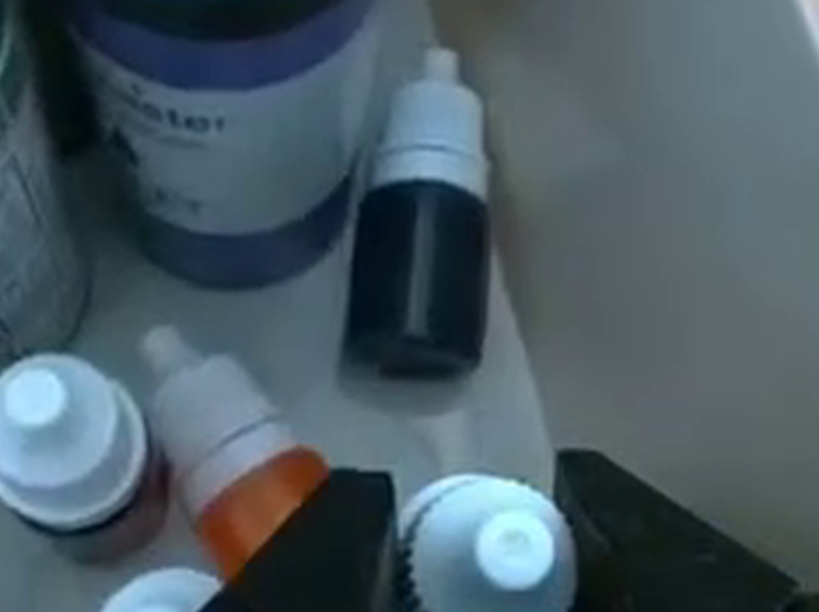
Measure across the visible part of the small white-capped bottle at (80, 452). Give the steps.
Physical size ~ 1.8 cm
Endpoints: (19, 514), (132, 400)
Size in the image = sqrt((132 - 19)**2 + (514 - 400)**2) = 161 px
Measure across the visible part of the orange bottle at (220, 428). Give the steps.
Physical size ~ 1.5 cm
Endpoints: (173, 471), (262, 392)
Size in the image = sqrt((262 - 173)**2 + (471 - 392)**2) = 119 px
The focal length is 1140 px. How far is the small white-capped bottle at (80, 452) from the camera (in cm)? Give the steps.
Distance = focal length * physical size / size in the image = 1140 * 1.8 / 161 = 12.7 cm
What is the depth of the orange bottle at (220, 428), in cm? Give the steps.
Distance = focal length * physical size / size in the image = 1140 * 1.5 / 119 = 14.4 cm
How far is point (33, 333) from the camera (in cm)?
14.7
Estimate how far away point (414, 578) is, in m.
0.090
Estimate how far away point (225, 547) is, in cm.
13.1
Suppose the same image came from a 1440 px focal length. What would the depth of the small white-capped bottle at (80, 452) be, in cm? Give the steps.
Distance = focal length * physical size / size in the image = 1440 * 1.8 / 161 = 16.1 cm
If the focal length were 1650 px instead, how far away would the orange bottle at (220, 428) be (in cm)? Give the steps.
Distance = focal length * physical size / size in the image = 1650 * 1.5 / 119 = 20.8 cm
